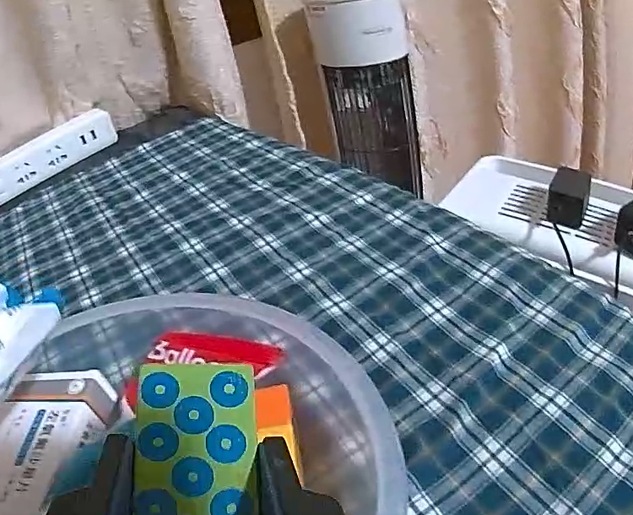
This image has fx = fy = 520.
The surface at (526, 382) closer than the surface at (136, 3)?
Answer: Yes
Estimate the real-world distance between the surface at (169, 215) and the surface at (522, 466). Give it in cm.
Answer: 31.3 cm
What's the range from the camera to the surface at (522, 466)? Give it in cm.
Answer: 18.1 cm
